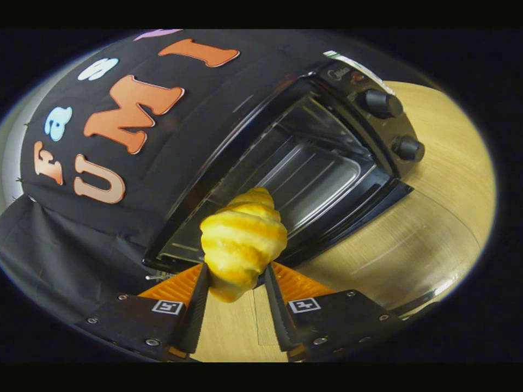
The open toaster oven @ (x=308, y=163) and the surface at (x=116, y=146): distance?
About 75.2 centimetres, straight-line.
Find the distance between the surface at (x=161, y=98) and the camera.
It's about 48.0 centimetres away.
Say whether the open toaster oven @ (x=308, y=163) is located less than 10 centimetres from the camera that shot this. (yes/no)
no
